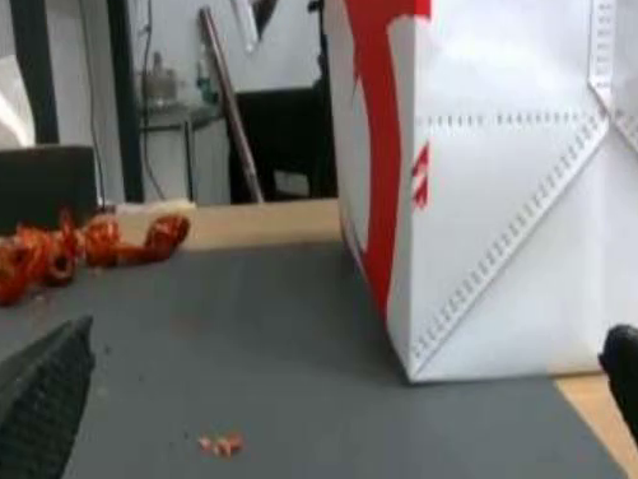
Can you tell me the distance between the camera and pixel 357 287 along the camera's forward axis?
0.451 m

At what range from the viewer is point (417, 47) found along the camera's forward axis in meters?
0.280

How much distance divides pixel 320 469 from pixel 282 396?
0.064 meters

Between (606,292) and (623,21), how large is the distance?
9.4 cm

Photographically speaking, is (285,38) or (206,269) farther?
(285,38)

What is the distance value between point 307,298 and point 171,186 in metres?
1.493

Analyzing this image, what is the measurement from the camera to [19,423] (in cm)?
9.1

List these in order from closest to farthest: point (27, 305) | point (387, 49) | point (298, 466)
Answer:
point (298, 466), point (387, 49), point (27, 305)

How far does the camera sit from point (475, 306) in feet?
0.974

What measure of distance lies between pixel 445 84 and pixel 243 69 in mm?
2646

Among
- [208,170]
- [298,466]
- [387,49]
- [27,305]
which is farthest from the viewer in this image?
[208,170]

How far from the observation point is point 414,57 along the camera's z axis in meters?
0.282

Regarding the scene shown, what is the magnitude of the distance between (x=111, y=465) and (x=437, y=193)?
171 mm

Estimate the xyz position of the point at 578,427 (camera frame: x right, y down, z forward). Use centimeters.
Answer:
(10.9, 5.9, 25.7)

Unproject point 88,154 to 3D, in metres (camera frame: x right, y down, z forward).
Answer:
(-0.293, -0.080, 0.777)

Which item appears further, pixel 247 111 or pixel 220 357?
pixel 247 111

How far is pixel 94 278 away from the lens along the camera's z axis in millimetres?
529

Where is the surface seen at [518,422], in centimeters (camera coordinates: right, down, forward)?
(8.6, 5.9, 26.4)

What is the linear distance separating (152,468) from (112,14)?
1226 mm

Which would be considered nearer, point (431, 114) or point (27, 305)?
point (431, 114)

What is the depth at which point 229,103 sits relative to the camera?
2654 mm

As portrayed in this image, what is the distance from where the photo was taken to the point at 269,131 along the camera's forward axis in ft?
9.135

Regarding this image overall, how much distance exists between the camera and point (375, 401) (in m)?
0.288
